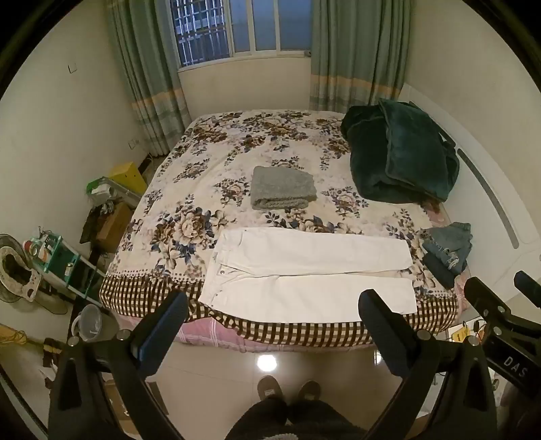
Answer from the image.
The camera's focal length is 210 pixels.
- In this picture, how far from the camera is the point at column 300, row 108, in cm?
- Somewhere near 177.9 cm.
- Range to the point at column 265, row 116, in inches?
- Looks like 60.1 in.
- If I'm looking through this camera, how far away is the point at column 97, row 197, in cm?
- Somewhere near 126.0 cm.
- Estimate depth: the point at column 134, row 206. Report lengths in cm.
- Approximately 159.2 cm.
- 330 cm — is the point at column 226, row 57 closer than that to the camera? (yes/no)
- Yes.
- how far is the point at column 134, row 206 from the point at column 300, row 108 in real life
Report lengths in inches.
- They're about 72.9 in apart.
